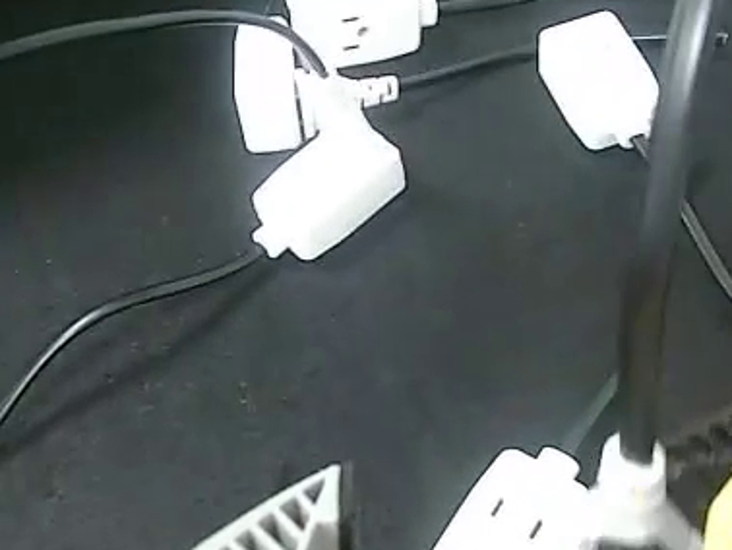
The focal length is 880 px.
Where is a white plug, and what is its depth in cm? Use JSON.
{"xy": [347, 175], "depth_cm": 28.9}
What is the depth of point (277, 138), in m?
0.314
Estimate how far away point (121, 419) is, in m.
0.278
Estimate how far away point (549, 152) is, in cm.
30.4
